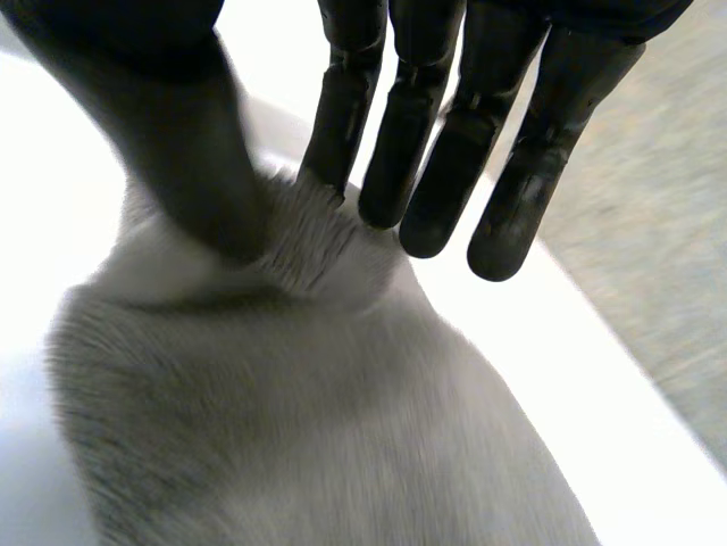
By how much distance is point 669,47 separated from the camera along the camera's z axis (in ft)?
1.88

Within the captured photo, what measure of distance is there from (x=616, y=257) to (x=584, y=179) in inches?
4.81

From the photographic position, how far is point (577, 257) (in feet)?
2.12

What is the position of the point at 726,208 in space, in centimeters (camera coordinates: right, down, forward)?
(42.9, -7.1, 51.8)

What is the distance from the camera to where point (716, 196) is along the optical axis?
52.5 cm

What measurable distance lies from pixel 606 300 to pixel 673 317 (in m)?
0.08

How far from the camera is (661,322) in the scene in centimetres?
56.6

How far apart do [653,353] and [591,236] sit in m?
0.17

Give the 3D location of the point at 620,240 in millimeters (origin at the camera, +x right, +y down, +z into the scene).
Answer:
(355, -39, 604)

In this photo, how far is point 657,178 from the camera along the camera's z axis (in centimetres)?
57.1

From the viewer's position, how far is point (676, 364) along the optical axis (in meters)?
0.55

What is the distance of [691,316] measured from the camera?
21.49 inches

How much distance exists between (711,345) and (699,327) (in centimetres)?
2.4

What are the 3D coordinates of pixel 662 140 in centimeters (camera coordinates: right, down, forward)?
(38.8, -16.5, 56.8)

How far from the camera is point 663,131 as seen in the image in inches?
22.33

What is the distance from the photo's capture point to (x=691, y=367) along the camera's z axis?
1.779 feet

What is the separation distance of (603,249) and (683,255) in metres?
0.09

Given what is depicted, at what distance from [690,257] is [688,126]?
16.2cm
